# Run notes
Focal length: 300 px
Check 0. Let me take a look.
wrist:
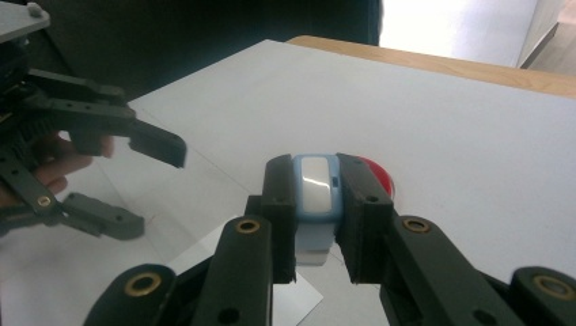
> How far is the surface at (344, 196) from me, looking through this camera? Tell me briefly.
Close to 8.5 cm.
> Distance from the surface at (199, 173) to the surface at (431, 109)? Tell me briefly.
It comes to 26.4 cm.
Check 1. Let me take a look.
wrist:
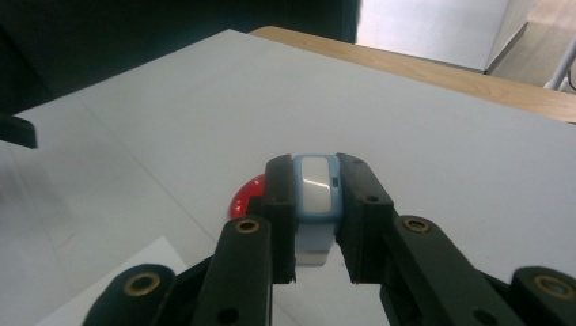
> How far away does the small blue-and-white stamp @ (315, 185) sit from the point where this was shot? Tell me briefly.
The depth is 8.9 cm.
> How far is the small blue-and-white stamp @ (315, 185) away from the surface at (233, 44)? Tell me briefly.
~48.6 cm
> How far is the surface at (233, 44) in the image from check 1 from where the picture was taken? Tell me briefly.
Roughly 51.3 cm.
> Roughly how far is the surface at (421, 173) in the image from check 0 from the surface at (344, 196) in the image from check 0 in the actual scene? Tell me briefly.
It comes to 20.0 cm.
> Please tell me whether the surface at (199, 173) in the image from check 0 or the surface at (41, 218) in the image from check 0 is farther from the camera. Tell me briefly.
The surface at (199, 173) in the image from check 0, it's more distant.
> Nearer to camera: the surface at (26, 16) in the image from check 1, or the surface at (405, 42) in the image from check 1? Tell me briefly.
The surface at (26, 16) in the image from check 1 is closest.
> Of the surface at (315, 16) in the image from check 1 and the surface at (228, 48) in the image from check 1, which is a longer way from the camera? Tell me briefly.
The surface at (315, 16) in the image from check 1 is the farther one.
